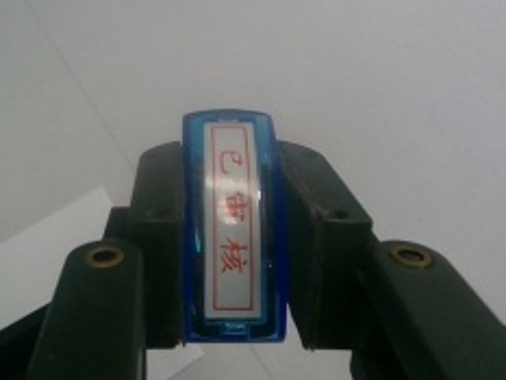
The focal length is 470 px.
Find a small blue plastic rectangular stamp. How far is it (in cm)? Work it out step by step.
Location: (235, 226)
Edges: (233, 111), (236, 339)
Apparent span = √((236 - 233)² + (339 - 111)²) = 228 px
Real span ≈ 4.7 cm
Depth = focal length × real span / apparent span = 470 × 4.7 / 228 = 9.7 cm
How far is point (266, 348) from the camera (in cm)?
21.0
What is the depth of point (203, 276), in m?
0.09
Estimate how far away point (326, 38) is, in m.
0.32
